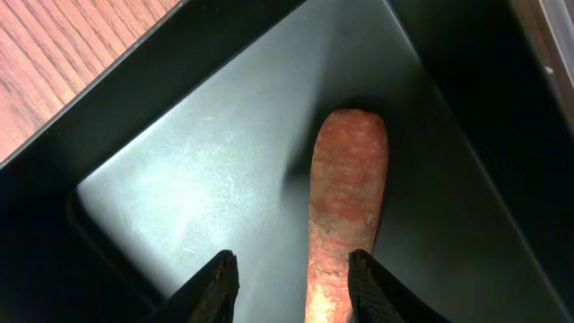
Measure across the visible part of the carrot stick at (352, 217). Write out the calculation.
Actual size ≈ 2.5 cm
Endpoints: (309, 213), (379, 220)
Size in the image = √((379 - 309)² + (220 - 213)²) = 70 px
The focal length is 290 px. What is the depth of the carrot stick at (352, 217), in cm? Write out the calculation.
Depth = focal length · actual size / size in the image = 290 · 2.5 / 70 = 10.4 cm
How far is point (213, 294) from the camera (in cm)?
7.0
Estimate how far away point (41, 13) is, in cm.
11.5
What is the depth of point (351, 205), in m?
0.10
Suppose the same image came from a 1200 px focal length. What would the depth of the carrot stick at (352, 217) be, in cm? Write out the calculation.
Depth = focal length · actual size / size in the image = 1200 · 2.5 / 70 = 42.9 cm
